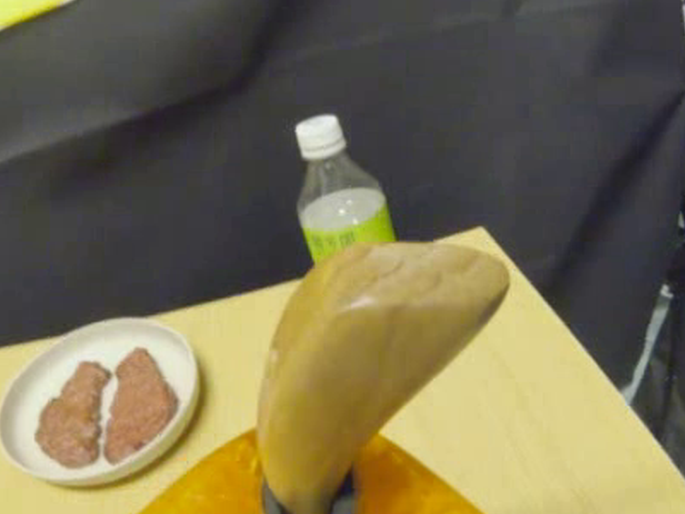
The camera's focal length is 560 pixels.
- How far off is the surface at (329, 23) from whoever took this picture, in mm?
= 555
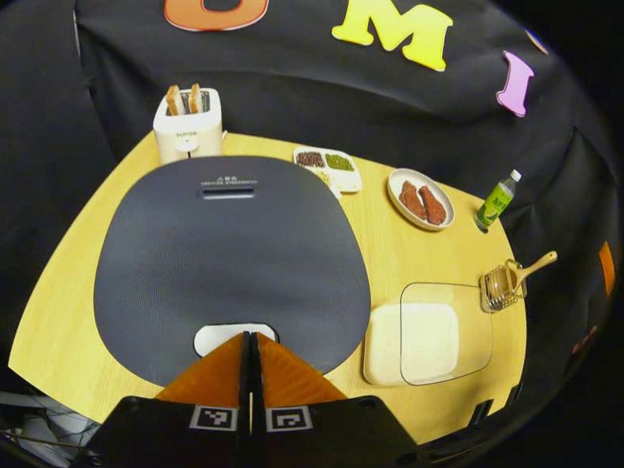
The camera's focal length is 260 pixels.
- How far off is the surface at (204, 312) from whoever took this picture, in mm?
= 137
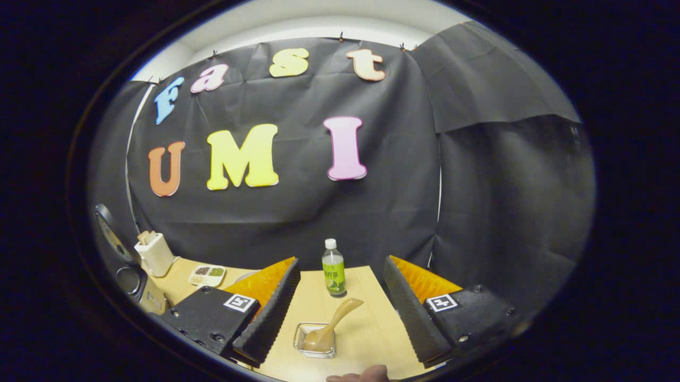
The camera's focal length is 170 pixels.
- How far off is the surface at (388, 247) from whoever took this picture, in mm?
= 751
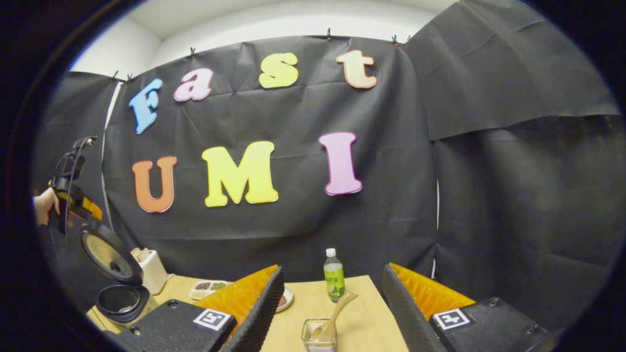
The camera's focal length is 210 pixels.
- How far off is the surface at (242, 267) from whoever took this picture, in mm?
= 816
